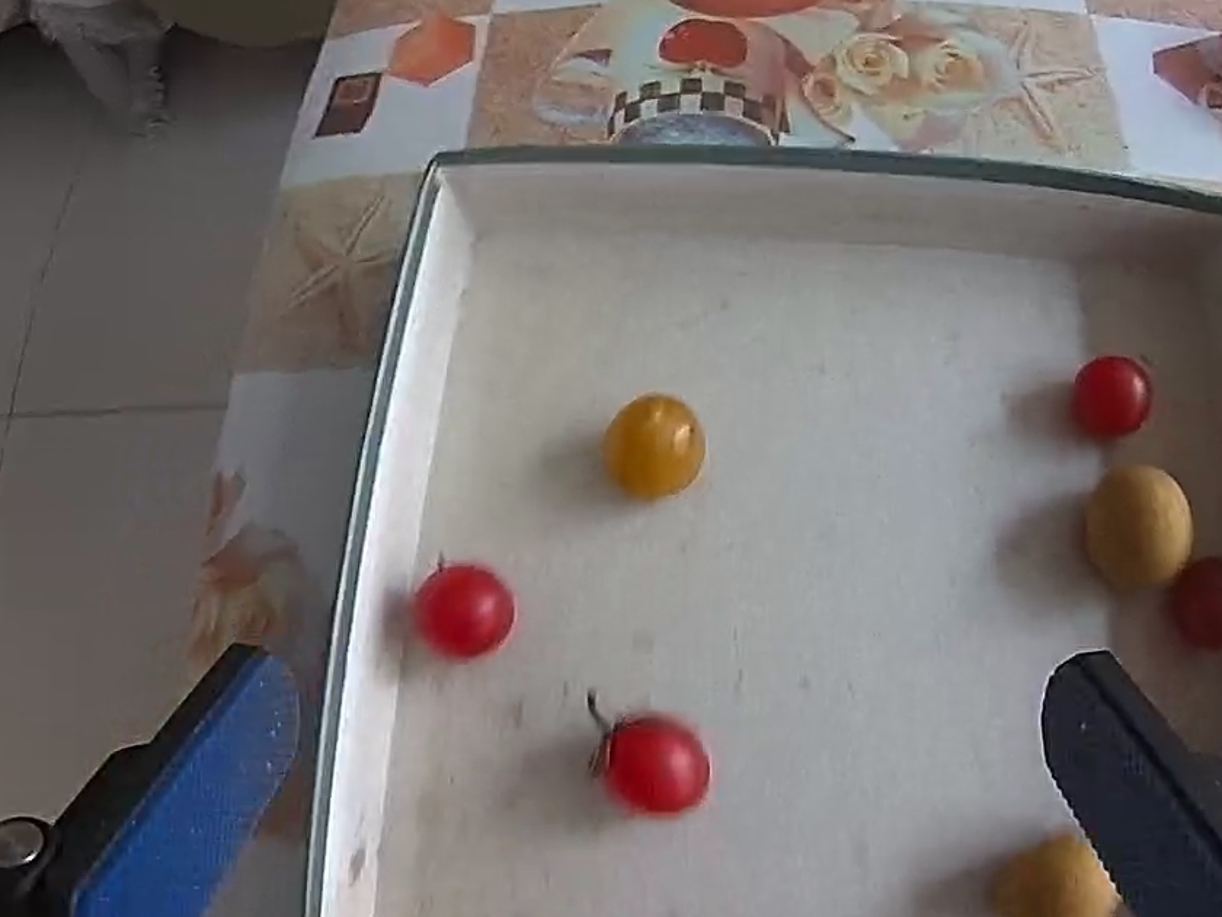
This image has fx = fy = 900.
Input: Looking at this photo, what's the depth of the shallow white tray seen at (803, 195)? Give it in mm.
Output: 218
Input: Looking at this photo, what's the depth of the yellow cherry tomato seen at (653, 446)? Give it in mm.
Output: 199
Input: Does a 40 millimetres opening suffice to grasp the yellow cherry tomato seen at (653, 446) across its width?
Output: Yes
